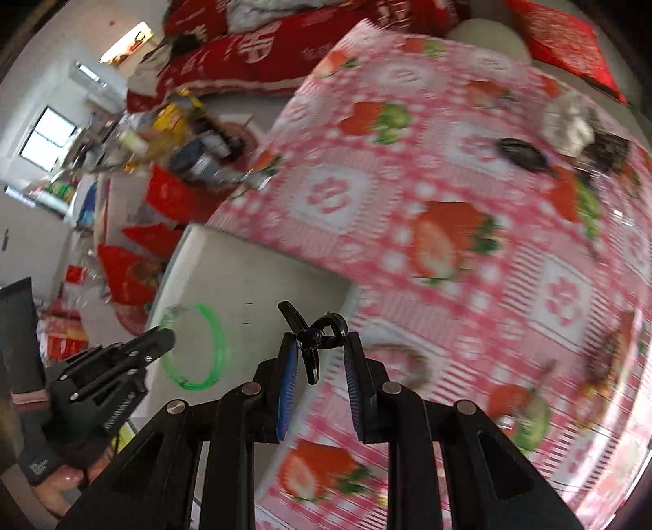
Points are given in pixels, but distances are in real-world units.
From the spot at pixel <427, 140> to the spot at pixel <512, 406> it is 10.6 inches.
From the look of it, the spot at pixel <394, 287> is 7.9 inches from the camera.
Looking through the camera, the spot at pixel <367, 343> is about 7.7 inches away.
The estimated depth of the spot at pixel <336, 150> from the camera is 10.2 inches.
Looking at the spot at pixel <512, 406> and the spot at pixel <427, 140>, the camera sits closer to the spot at pixel <512, 406>.
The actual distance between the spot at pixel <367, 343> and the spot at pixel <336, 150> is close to 8.2 inches.
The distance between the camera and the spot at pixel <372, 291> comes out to 8.1 inches.
